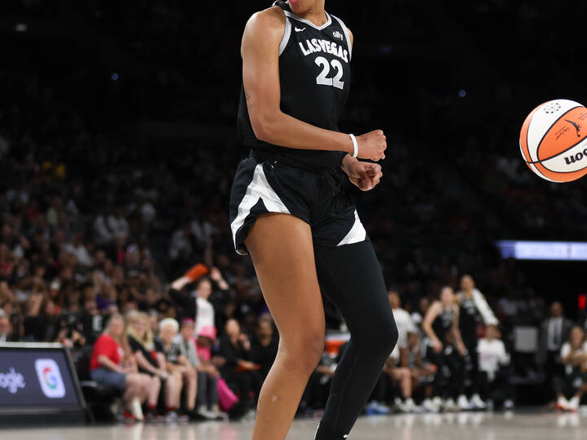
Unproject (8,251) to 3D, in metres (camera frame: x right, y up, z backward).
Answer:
(-4.15, -0.45, -18.83)

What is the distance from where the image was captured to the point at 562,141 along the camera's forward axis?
20.5ft

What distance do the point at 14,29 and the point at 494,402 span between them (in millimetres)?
12629

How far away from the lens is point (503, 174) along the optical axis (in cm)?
2977

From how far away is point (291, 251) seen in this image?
182 inches

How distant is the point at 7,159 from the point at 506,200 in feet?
38.1

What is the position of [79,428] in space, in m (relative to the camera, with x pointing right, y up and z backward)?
(-2.39, -2.34, -14.40)

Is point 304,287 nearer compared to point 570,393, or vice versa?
point 304,287

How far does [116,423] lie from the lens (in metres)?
15.8

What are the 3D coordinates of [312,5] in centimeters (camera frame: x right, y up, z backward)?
(7, 82, -489)

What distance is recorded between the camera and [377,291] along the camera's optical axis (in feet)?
15.5

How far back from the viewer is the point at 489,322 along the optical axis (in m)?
20.0

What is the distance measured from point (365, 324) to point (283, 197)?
55cm

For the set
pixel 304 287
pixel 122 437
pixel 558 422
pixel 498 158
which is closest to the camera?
pixel 304 287

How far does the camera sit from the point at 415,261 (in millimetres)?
26237

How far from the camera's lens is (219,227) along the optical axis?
80.8ft

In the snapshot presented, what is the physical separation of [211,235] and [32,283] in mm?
6360

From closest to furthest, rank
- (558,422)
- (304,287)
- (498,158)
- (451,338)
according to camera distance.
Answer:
(304,287)
(558,422)
(451,338)
(498,158)

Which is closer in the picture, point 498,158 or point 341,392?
point 341,392

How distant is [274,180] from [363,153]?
13.4 inches

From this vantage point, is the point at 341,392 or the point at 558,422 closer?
the point at 341,392

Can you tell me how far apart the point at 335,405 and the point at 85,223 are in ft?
58.7

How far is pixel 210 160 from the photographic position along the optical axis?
1090 inches
